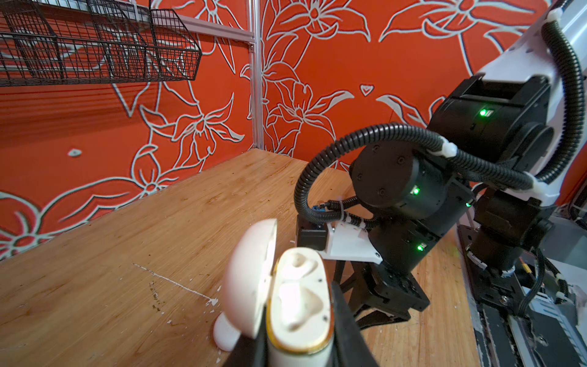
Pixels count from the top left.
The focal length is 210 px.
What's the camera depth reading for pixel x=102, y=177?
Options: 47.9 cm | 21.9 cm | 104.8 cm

47.9 cm

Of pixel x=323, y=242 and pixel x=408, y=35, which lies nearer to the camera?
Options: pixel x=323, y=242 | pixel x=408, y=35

pixel x=323, y=242

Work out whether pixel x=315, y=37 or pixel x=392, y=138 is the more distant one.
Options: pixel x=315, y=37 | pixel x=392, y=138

pixel x=315, y=37

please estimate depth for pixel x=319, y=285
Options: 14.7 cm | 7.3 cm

7.3 cm

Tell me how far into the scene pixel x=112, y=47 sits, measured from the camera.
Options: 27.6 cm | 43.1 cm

43.1 cm

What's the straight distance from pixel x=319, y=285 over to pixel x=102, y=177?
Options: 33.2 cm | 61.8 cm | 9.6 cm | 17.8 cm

61.8 cm

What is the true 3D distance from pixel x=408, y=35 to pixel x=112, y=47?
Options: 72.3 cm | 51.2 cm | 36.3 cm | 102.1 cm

72.3 cm

